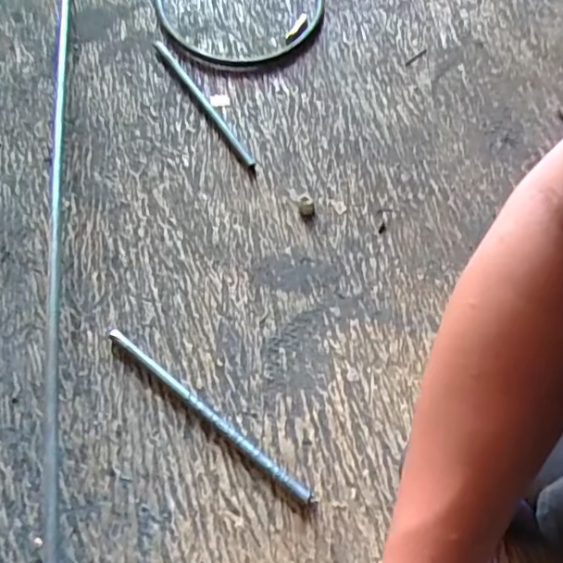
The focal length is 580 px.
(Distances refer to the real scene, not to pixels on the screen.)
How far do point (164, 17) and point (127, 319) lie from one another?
452 mm

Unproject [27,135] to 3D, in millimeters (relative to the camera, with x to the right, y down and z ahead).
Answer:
(-314, -180, 719)

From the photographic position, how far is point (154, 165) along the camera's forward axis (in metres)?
0.69

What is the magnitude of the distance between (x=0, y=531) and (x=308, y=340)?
0.33 meters

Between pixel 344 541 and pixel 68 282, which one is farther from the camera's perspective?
pixel 68 282

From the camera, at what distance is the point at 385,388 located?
0.56 meters

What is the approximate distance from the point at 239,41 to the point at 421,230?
0.37m

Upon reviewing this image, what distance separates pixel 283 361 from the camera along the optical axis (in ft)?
1.90

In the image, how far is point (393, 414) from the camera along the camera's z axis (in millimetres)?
550

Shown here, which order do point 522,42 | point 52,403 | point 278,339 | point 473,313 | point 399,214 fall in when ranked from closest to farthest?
point 473,313, point 52,403, point 278,339, point 399,214, point 522,42

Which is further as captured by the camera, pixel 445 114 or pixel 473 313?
pixel 445 114

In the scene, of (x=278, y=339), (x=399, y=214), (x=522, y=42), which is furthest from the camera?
(x=522, y=42)

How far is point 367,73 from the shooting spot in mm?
747

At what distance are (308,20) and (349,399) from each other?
1.704ft

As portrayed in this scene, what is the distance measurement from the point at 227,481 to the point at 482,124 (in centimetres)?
49.9

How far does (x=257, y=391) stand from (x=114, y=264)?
0.21 metres

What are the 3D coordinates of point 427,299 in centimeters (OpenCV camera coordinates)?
(15.1, 1.9, 60.3)

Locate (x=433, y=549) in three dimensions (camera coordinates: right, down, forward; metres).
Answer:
(0.069, 0.122, 0.264)

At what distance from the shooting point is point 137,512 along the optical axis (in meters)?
0.52

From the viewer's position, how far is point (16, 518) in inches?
20.43

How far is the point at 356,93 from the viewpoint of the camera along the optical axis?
2.399ft

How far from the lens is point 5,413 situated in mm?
560

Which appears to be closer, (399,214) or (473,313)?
(473,313)
